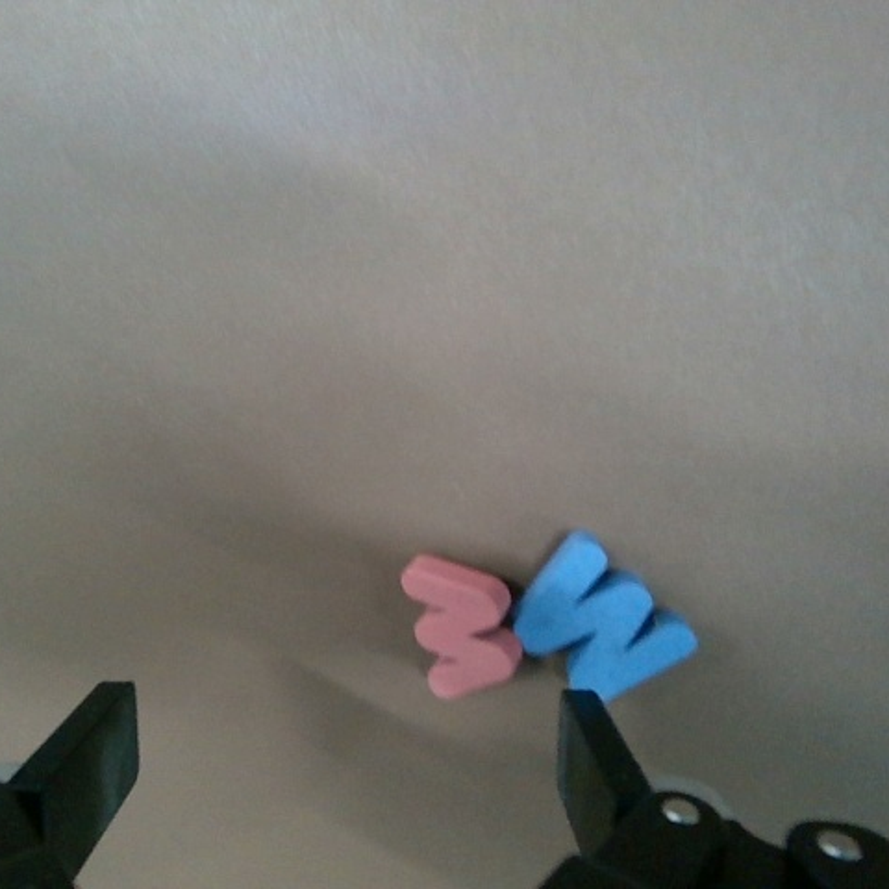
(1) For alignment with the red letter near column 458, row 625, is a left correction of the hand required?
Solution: No
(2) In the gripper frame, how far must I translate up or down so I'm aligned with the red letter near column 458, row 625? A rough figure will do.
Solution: Up: 2 cm
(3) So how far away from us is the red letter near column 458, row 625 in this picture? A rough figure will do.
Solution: 17 cm
